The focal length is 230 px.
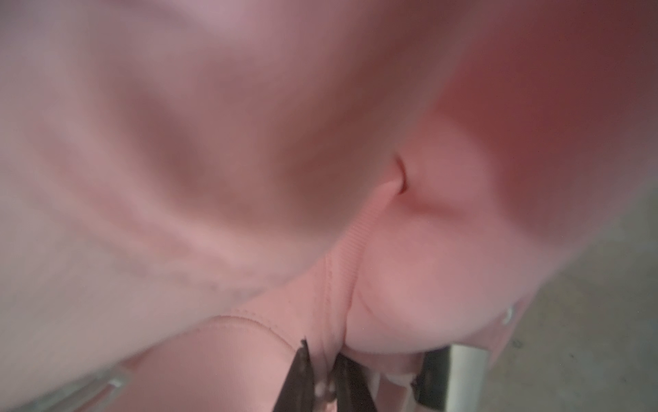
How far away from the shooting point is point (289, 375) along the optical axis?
0.248ft

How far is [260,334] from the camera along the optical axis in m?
0.112

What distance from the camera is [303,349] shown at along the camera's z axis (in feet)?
0.292

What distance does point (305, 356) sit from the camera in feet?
0.277

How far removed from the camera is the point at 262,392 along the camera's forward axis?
0.115 meters
